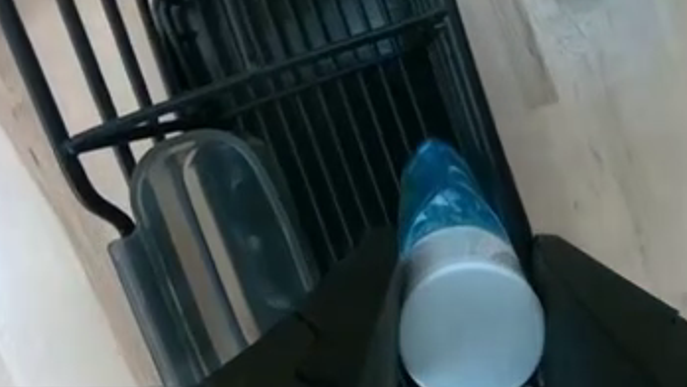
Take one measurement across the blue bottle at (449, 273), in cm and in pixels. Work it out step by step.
Real size ~ 1.6 cm
Edge pixels: (405, 273), (524, 273)
Size in pixels = 524 - 405 = 119 px
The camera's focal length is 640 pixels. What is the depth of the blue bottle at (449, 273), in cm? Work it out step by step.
Depth = focal length * real size / size in pixels = 640 * 1.6 / 119 = 8.6 cm
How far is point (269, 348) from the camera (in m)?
0.066
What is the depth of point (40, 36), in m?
0.228
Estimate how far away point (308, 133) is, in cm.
22.0
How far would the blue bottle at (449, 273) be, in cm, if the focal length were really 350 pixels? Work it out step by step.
Depth = focal length * real size / size in pixels = 350 * 1.6 / 119 = 4.7 cm
